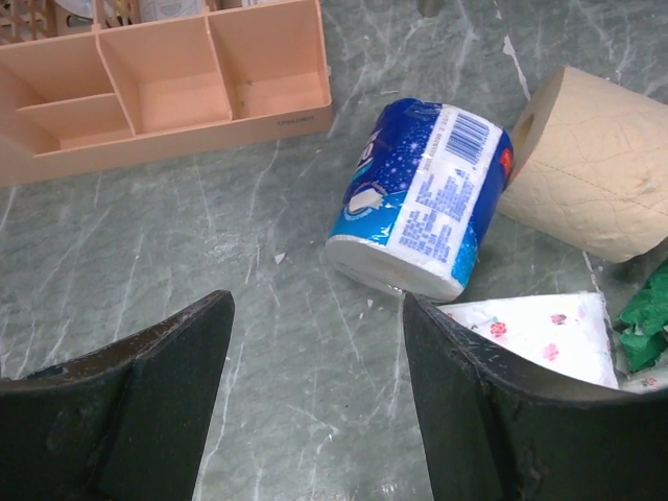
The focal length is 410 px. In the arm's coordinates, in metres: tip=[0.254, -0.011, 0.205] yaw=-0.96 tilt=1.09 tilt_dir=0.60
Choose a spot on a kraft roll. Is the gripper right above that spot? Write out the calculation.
Kraft roll: at (588, 185)
Going straight down, the gripper lands at: (334, 327)
Gap right in the image ≈ 0.168 m
Gap up in the image ≈ 0.088 m
Image right, in the arm's axes = (cos(yaw), sin(yaw)) = (cos(-0.96), sin(-0.96)) = (0.574, -0.819)
Image up, in the arm's axes = (-sin(yaw), cos(yaw)) = (0.819, 0.574)
Move = gap right * image right + gap up * image up = 0.168 * (0.574, -0.819) + 0.088 * (0.819, 0.574) = (0.169, -0.087) m
Goal = tip + move = (0.254, -0.011) + (0.169, -0.087) = (0.423, -0.098) m
Distance to move = sqrt(0.169^2 + (-0.087)^2) = 0.190 m
Lined up (within 0.02 m)? 0.190 >= 0.02, so no
